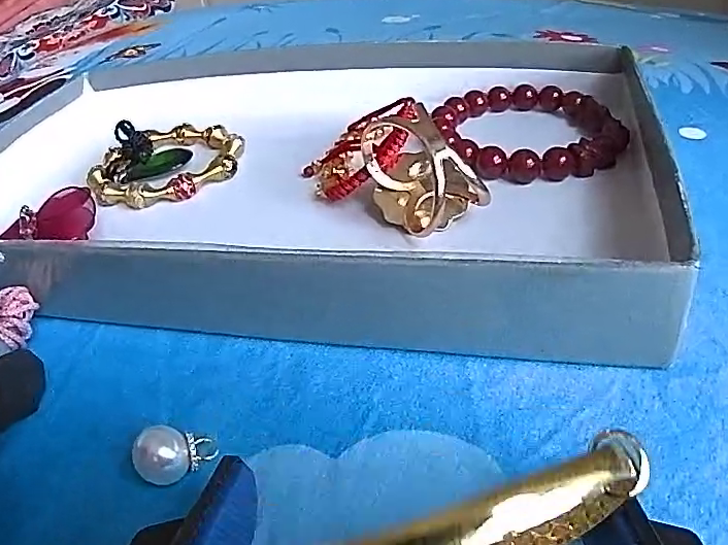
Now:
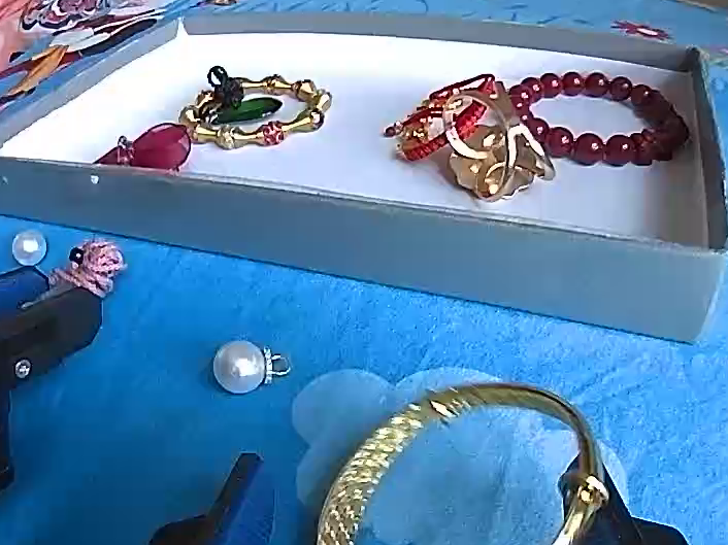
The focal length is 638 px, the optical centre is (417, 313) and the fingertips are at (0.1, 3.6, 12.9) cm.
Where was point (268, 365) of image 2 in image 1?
[191, 450]
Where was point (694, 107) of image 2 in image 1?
[632, 109]
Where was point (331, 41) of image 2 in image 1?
[241, 83]
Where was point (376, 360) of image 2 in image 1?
[313, 431]
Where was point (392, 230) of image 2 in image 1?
[318, 280]
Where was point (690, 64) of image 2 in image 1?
[622, 64]
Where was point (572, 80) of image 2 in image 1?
[498, 96]
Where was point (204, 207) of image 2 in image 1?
[115, 276]
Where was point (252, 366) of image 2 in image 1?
[174, 453]
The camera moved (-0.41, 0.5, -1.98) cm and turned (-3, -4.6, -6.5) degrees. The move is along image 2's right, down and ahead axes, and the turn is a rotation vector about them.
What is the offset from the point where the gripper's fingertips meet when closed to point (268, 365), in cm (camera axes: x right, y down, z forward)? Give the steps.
Same point in image 1: (191, 450)
Lens distortion: too large to triangulate
Depth ≈ 15.9 cm
Right of the camera = (x - centre x) × depth / focal length = (268 - 417) × 15.9 / 638 = -3.7 cm
Down from the camera = (y - centre y) × depth / focal length = (365 - 313) × 15.9 / 638 = 1.3 cm
Offset = (right, down, depth) - fingertips = (-3.7, 1.3, 15.9) - (0.1, 3.6, 12.9) = (-3.8, -2.3, 3.0) cm
Is that point where the fingertips would close? no
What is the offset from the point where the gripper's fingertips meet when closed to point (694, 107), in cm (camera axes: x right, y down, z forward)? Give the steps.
Same point in image 1: (632, 109)
Lens distortion: too large to triangulate
Depth ≈ 24.1 cm
Right of the camera ≈ 11.7 cm
Down from the camera ≈ -8.7 cm
Offset = (right, down, depth) - fingertips = (11.7, -8.7, 24.1) - (0.1, 3.6, 12.9) = (11.6, -12.3, 11.2) cm
Is that point where the fingertips would close? no
